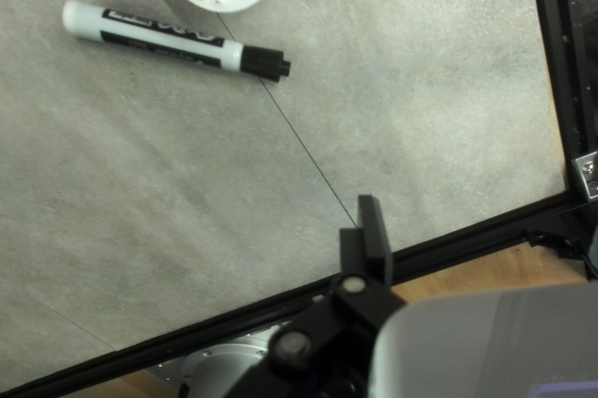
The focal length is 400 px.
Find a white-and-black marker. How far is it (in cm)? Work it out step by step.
Pixel: (94, 22)
Endpoints: (172, 56), (179, 27)
Apparent size = √((179 - 172)² + (56 - 27)²) = 30 px
Real size ≈ 1.5 cm
Depth = focal length × real size / apparent size = 400 × 1.5 / 30 = 20.0 cm
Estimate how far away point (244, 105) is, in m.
0.247
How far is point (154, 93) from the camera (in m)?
0.238
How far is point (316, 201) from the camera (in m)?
0.294
